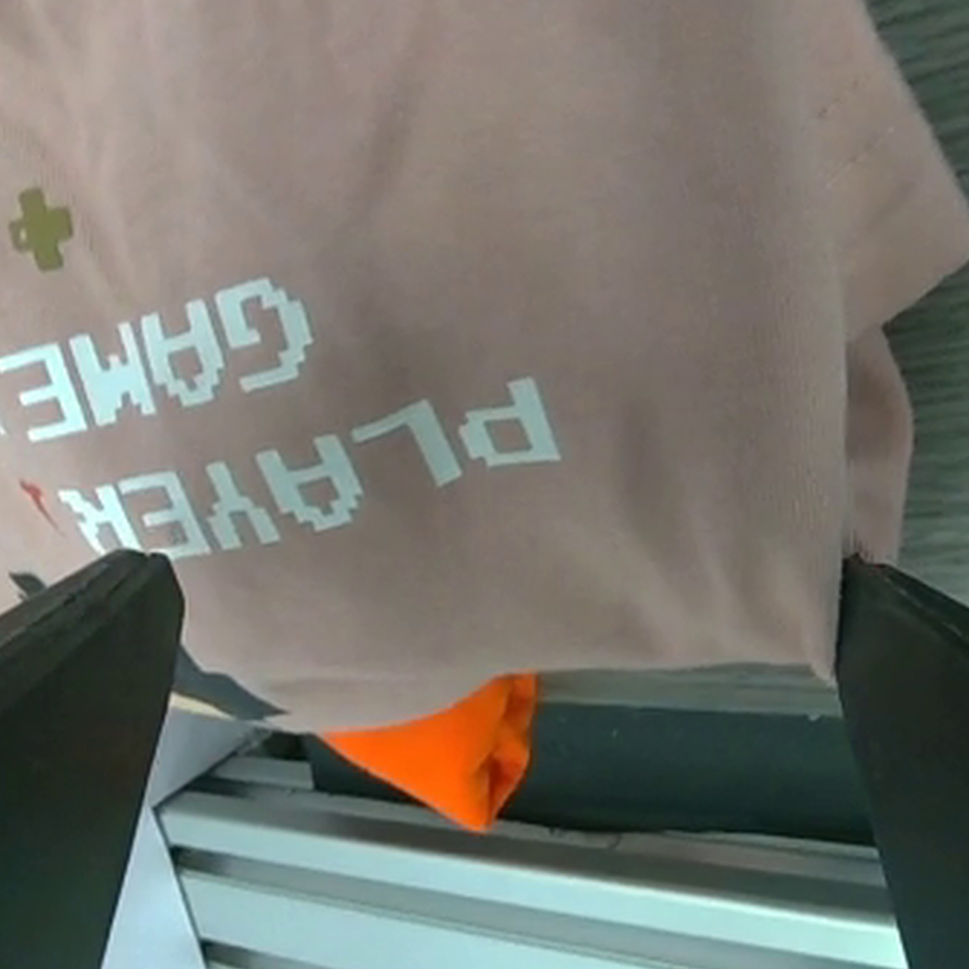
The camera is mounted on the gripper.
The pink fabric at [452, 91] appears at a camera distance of 120 millimetres.
